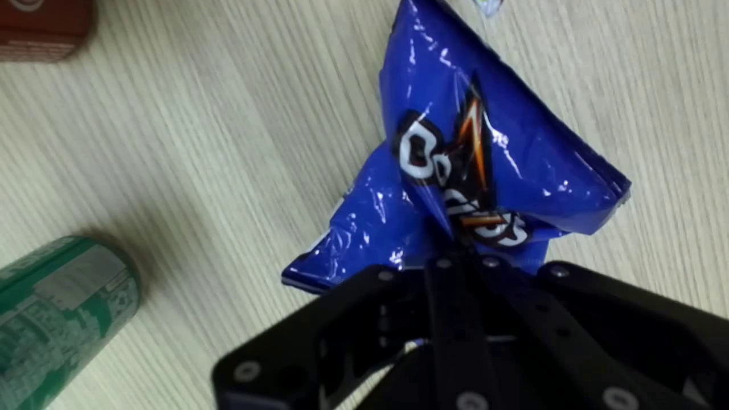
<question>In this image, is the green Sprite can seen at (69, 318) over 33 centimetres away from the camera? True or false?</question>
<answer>False</answer>
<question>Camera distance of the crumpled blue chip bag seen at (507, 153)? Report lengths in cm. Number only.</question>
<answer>13.8</answer>
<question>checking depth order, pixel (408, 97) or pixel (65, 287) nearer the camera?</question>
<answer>pixel (408, 97)</answer>
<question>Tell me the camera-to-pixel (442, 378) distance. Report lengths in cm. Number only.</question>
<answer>7.4</answer>
